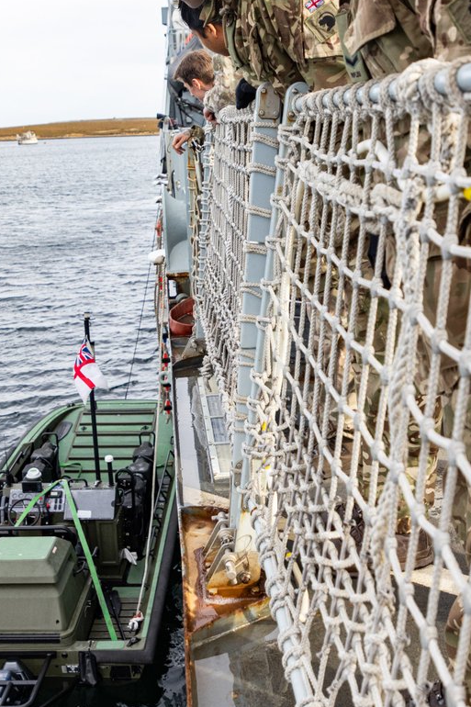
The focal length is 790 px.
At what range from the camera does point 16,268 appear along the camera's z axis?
3890 cm

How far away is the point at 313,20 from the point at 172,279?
9.28m

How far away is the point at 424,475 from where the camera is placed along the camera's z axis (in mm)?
1701

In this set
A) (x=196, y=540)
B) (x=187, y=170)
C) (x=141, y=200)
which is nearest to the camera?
(x=196, y=540)

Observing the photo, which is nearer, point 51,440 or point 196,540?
point 196,540

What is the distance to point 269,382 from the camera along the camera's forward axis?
11.1 ft

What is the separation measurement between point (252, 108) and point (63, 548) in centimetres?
651

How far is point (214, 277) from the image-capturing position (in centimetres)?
576

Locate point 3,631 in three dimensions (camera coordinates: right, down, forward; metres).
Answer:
(-2.50, 2.97, 8.69)

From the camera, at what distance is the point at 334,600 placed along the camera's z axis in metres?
2.42

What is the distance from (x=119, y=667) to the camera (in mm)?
9075

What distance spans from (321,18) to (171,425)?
32.9 ft

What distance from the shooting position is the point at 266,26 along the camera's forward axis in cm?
318

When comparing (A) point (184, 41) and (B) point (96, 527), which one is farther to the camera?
(A) point (184, 41)

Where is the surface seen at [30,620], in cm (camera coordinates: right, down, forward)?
(-221, 285, 869)

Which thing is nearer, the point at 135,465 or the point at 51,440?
the point at 135,465

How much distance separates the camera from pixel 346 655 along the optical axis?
2191mm

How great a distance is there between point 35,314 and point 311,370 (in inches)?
1080

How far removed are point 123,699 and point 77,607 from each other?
2026mm

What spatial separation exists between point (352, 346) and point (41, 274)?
3687 cm

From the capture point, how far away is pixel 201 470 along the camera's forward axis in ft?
17.1

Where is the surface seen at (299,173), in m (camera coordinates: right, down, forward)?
(0.22, -0.63, 2.72)

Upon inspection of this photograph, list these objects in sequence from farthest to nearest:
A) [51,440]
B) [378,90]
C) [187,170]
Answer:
[51,440] > [187,170] > [378,90]
